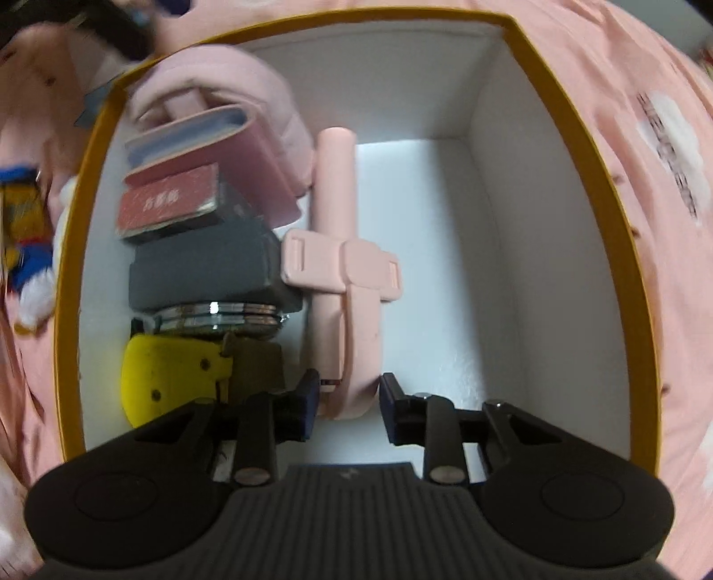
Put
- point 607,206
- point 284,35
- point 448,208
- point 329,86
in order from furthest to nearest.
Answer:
point 448,208 → point 329,86 → point 284,35 → point 607,206

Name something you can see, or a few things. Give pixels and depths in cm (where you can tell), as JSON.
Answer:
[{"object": "pink pouch", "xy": [249, 89], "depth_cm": 11.9}, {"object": "metal tin", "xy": [218, 315], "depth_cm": 13.1}, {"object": "plush toy", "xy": [26, 250]}, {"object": "red booklet", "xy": [166, 205], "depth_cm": 12.4}, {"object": "box", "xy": [579, 133], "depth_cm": 10.1}, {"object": "yellow disc", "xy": [174, 370], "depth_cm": 11.7}]

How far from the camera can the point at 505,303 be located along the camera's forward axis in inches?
7.77

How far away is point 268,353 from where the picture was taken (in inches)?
6.39

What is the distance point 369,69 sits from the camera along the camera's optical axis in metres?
0.153

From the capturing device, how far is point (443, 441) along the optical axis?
0.069 meters

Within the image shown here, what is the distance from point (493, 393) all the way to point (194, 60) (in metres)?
0.242

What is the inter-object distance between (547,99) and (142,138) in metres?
0.190

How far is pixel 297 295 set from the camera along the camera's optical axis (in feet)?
0.538

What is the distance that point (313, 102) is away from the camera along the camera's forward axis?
0.575 ft

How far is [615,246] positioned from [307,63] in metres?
0.170

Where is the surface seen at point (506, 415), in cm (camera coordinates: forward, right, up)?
(7.8, 4.1, -3.1)

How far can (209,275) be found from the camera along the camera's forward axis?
13.1 cm

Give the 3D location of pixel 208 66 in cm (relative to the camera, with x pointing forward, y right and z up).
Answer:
(10.7, -6.2, 10.1)

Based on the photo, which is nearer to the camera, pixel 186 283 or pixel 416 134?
pixel 186 283

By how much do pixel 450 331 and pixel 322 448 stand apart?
10.5cm

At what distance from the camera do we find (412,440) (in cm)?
9.3

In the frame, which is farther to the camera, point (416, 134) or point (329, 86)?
point (416, 134)
